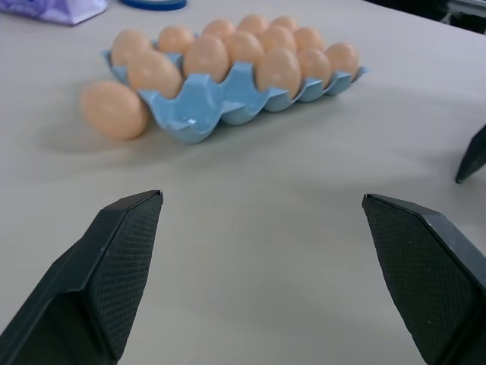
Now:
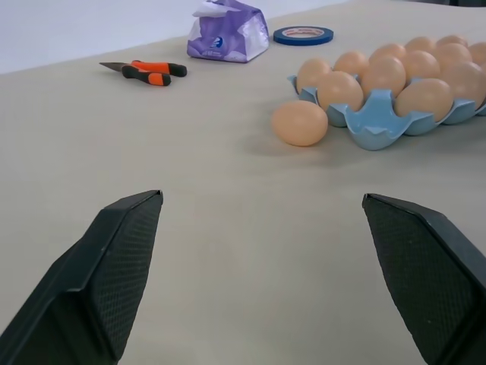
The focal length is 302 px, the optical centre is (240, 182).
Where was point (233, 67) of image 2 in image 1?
[54, 29]
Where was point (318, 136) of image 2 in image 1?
[122, 130]
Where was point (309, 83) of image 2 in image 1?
[123, 60]
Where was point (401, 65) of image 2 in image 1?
[222, 47]
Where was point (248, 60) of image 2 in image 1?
[76, 22]
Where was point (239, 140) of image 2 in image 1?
[28, 133]
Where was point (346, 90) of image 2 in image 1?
[158, 73]
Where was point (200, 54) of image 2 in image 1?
[7, 8]
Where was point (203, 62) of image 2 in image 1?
[11, 19]
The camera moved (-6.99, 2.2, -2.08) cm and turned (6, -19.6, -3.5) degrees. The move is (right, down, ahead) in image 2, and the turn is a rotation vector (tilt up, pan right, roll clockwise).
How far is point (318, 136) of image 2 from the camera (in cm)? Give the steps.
Same point in image 1: (122, 130)
Lens distortion: small
With the camera's turn undone = (122, 130) rotated by (-6, 19.6, 3.5) degrees = (234, 161)
Disparity in x = 234 - 318 = -84 px
Pixels from centre = 234 - 240 = -6 px
Depth = (focal length * move right - pixels from centre * move ahead) / disparity = (302 * (-6.99) - (-6) * (-2.08)) / (-84) = (-2110.98 - 12.48) / (-84) = -2123.46 / (-84) = 25.3 cm
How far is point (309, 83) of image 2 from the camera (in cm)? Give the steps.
Same point in image 1: (123, 60)
Lens distortion: small
With the camera's turn undone = (123, 60) rotated by (-6, 19.6, 3.5) degrees = (240, 99)
Disparity in x = 240 - 309 = -69 px
Pixels from centre = 240 - 240 = 0 px
Depth = (focal length * move right - pixels from centre * move ahead) / disparity = (302 * (-6.99) - 0 * (-2.08)) / (-69) = (-2110.98 - 0) / (-69) = -2110.98 / (-69) = 30.6 cm
